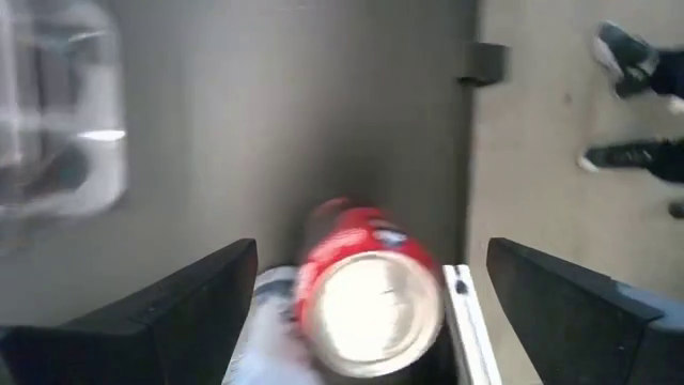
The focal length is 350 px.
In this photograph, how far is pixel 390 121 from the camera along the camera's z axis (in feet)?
0.846

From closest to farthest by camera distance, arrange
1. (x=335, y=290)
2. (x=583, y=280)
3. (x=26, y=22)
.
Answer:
(x=583, y=280) → (x=335, y=290) → (x=26, y=22)

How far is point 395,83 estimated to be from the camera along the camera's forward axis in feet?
0.836

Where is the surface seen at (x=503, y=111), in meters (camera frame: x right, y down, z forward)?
(0.130, -0.068, 0.281)

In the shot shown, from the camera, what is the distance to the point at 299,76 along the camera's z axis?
0.811 feet

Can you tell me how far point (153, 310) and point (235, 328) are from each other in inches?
1.41

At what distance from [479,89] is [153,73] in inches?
9.29

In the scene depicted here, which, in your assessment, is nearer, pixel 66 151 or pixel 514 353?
pixel 66 151

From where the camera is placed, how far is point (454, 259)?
277 mm

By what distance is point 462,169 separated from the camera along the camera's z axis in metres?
0.268

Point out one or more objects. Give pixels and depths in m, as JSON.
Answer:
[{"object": "loose red soda can", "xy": [368, 297], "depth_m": 0.140}]

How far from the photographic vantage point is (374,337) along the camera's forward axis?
0.142 m

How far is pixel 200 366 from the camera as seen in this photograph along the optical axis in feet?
0.240

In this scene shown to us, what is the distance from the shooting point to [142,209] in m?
0.249

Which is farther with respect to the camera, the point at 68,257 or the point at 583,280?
the point at 68,257

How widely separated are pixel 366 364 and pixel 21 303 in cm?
26.7

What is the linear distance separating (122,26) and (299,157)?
14.8 centimetres

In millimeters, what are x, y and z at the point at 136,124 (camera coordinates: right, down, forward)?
(-146, -50, 241)
